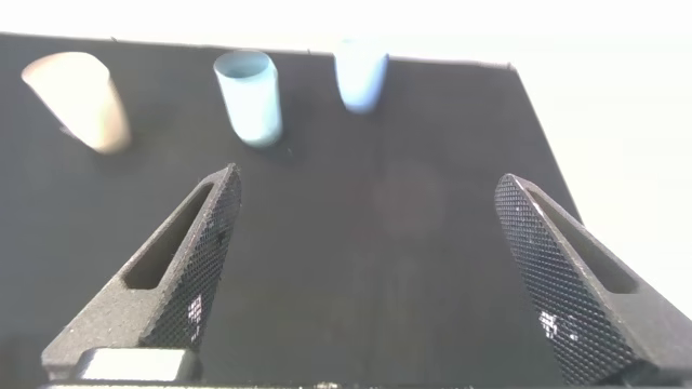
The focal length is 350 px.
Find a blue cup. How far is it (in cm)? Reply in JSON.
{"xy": [361, 59], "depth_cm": 48.7}
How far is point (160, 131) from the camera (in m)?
0.53
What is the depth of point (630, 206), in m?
0.46
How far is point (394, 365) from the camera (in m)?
0.32
